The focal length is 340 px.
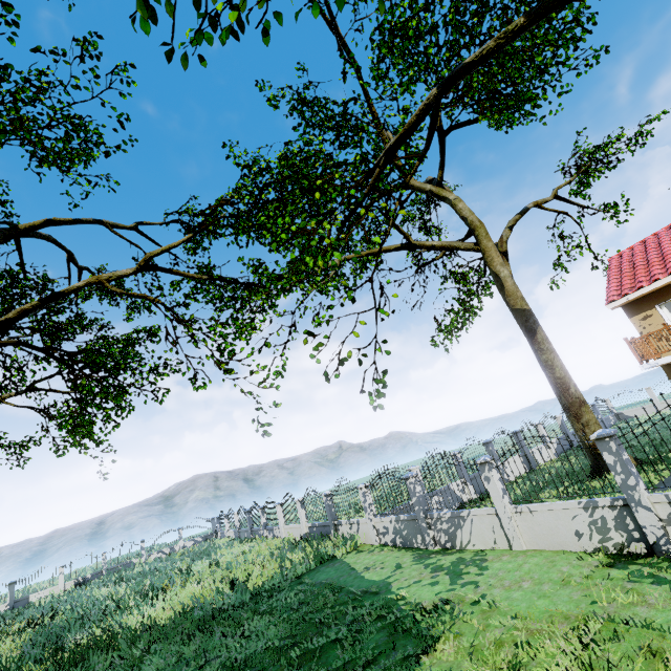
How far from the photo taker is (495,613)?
20.1 ft

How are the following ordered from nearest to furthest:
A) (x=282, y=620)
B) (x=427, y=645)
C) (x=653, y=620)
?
(x=653, y=620) < (x=427, y=645) < (x=282, y=620)

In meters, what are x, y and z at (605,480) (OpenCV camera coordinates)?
(10.55, 5.67, 13.11)

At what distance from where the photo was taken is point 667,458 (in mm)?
14031

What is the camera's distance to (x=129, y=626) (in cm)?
1119

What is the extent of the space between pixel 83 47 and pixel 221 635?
1786cm

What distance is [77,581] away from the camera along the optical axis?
28.4m

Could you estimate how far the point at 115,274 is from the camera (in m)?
11.9

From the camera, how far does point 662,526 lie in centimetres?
661

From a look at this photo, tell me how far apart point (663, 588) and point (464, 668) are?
140 inches

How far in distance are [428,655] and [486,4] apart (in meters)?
15.5

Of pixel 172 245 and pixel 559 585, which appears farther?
pixel 172 245

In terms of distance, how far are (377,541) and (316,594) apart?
15.0 feet

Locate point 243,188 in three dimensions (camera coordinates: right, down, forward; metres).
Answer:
(-3.43, -5.51, 12.54)

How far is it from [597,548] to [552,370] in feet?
31.5

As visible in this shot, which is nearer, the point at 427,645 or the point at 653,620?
the point at 653,620

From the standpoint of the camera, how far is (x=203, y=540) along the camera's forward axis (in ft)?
112

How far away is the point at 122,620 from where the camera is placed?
504 inches

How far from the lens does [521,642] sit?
5.14m

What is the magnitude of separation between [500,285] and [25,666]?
77.0 ft

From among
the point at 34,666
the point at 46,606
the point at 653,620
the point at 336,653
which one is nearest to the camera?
the point at 653,620

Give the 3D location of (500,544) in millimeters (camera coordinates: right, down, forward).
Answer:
(4641, 5879, 9430)

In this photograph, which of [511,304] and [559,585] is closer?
[559,585]
